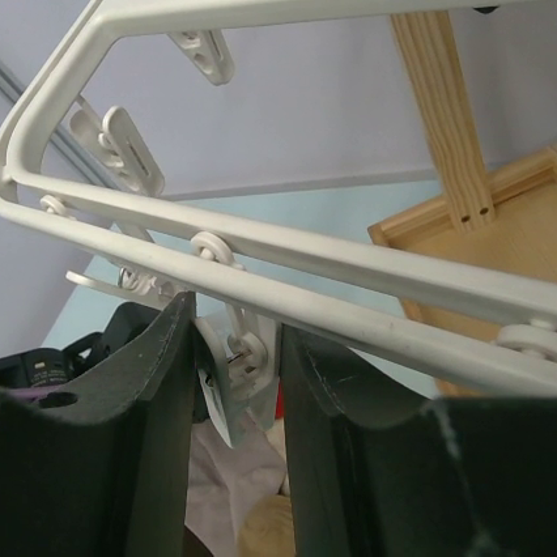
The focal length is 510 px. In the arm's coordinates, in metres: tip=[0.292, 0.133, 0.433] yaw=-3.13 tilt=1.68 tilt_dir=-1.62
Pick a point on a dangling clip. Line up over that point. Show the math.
Dangling clip: pixel (256, 354)
Going straight down, the gripper lands at: (238, 303)
Error right in the picture ≈ 0.002 m
Error up in the picture ≈ -0.015 m
Picture right, in the arm's axes = (cos(yaw), sin(yaw)) = (cos(-3.13), sin(-3.13)) = (-1.000, -0.012)
Picture up, in the arm's axes = (-sin(yaw), cos(yaw)) = (0.012, -1.000)
Move = error right * picture right + error up * picture up = 0.002 * (-1.000, -0.012) + (-0.015) * (0.012, -1.000) = (-0.002, 0.015) m
Goal = tip + move = (0.292, 0.133) + (-0.002, 0.015) = (0.290, 0.148) m
Length of the move = sqrt((-0.002)^2 + 0.015^2) = 0.015 m
Already lined up (within 0.02 m)? 0.015 < 0.02, so yes
